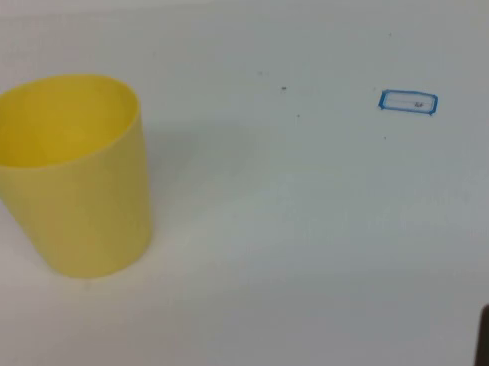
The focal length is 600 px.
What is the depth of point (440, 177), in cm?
36.9
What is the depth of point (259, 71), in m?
0.469
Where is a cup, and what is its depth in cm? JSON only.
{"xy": [57, 144], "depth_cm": 33.3}
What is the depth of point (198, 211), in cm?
35.9
